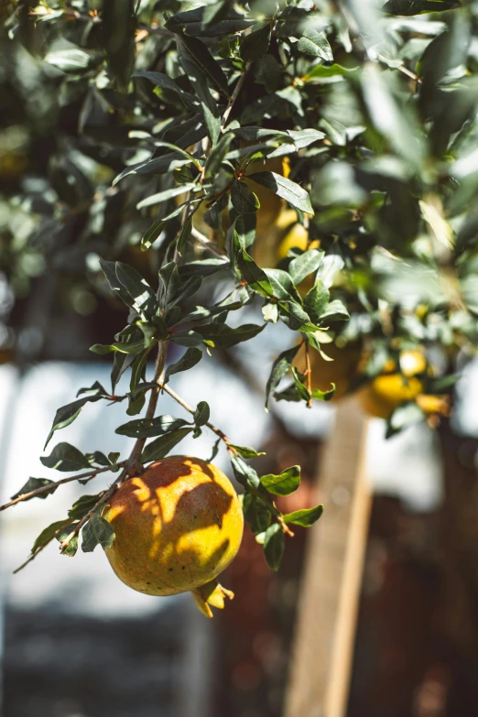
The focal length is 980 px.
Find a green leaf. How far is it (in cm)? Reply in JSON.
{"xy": [200, 89], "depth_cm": 53.5}
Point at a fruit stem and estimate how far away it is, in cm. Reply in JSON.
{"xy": [150, 409], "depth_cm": 57.1}
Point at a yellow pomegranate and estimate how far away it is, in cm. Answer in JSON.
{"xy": [175, 529], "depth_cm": 56.6}
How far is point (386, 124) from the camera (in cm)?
42.3
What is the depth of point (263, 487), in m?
0.594
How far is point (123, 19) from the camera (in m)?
0.481
